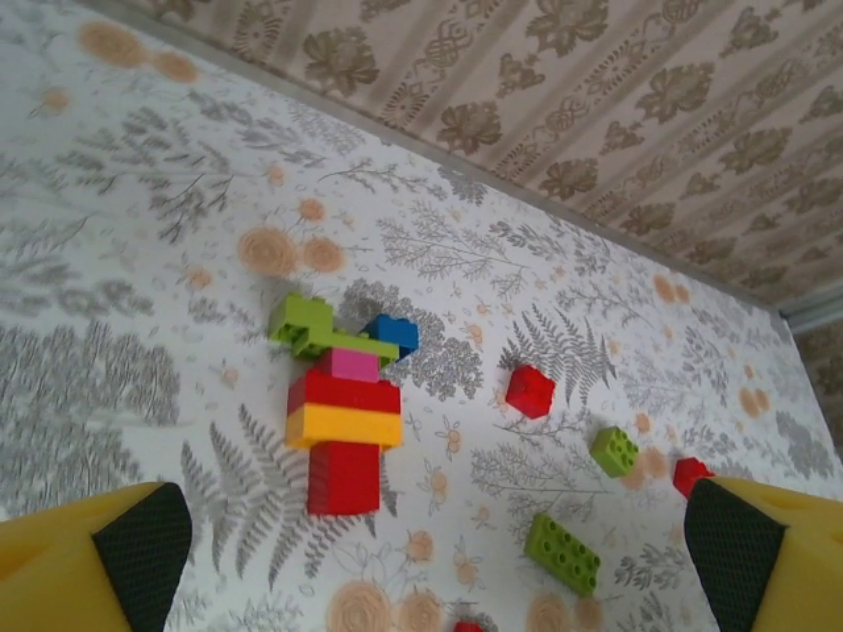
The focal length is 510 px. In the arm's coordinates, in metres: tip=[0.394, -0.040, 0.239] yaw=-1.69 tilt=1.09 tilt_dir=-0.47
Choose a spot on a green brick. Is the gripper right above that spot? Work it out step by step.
Green brick: pixel (551, 547)
Spot straight below the gripper: (194, 575)
Error right in the image ≈ 0.238 m
Error up in the image ≈ 0.025 m
Image right, in the arm's axes = (cos(yaw), sin(yaw)) = (cos(-1.69), sin(-1.69)) = (-0.119, -0.993)
Image up, in the arm's axes = (-sin(yaw), cos(yaw)) = (0.993, -0.119)
Move = error right × image right + error up × image up = 0.238 × (-0.119, -0.993) + 0.025 × (0.993, -0.119) = (-0.003, -0.239) m
Goal = tip + move = (0.394, -0.040) + (-0.003, -0.239) = (0.391, -0.279) m
Distance to move = √((-0.003)² + (-0.239)²) = 0.239 m
Lined up (within 0.02 m)? 0.239 ≥ 0.02, so no
